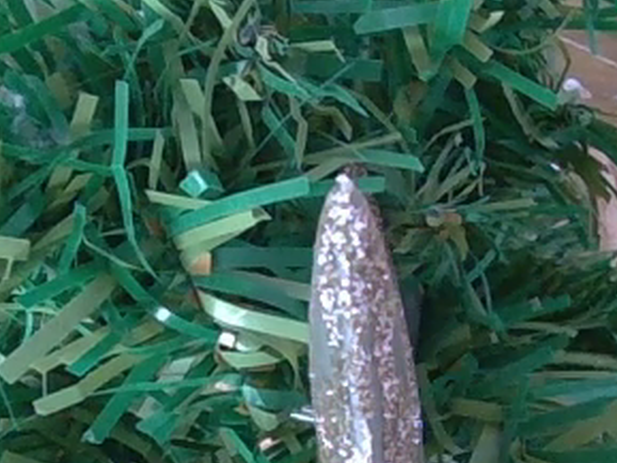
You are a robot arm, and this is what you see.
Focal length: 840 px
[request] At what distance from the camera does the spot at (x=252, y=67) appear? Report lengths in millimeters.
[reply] Approximately 91 mm.
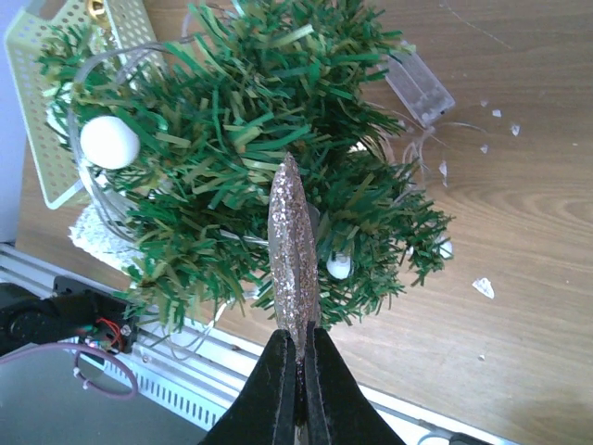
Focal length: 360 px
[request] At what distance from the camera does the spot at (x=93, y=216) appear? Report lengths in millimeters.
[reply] Approximately 138 mm.
